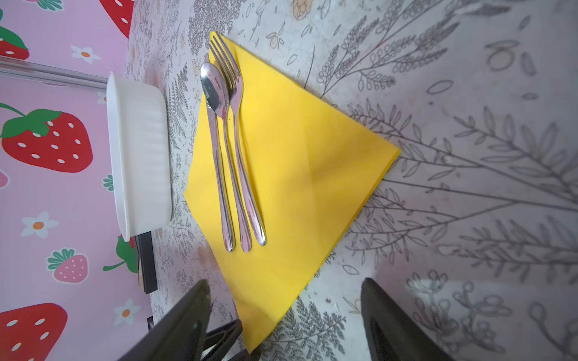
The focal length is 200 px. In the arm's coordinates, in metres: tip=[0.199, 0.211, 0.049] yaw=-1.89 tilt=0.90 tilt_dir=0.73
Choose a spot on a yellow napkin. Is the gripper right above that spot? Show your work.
Yellow napkin: pixel (320, 162)
Spot straight below the gripper: (330, 264)
Offset right in the image: about -0.006 m
Offset up in the image: about 0.057 m
Image right, in the arm's axes = (cos(yaw), sin(yaw)) = (cos(-1.89), sin(-1.89)) = (-0.314, -0.949)
Image up, in the arm's axes = (-sin(yaw), cos(yaw)) = (0.949, -0.314)
Move = offset right * image right + offset up * image up = -0.006 * (-0.314, -0.949) + 0.057 * (0.949, -0.314) = (0.056, -0.012) m
Target = tip + move = (0.199, 0.211) + (0.056, -0.012) = (0.255, 0.199) m
Length of the move = sqrt(0.056^2 + (-0.012)^2) = 0.057 m
Lined up (within 0.02 m)? 0.057 >= 0.02, so no
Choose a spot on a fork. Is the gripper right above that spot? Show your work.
Fork: pixel (223, 57)
Spot straight below the gripper: (330, 264)
Offset right in the image: about -0.107 m
Offset up in the image: about 0.144 m
Image right, in the arm's axes = (cos(yaw), sin(yaw)) = (cos(-1.89), sin(-1.89)) = (-0.314, -0.949)
Image up, in the arm's axes = (-sin(yaw), cos(yaw)) = (0.949, -0.314)
Move = offset right * image right + offset up * image up = -0.107 * (-0.314, -0.949) + 0.144 * (0.949, -0.314) = (0.170, 0.056) m
Target = tip + move = (0.199, 0.211) + (0.170, 0.056) = (0.369, 0.267) m
Length of the move = sqrt(0.170^2 + 0.056^2) = 0.179 m
Lined up (within 0.02 m)? 0.179 >= 0.02, so no
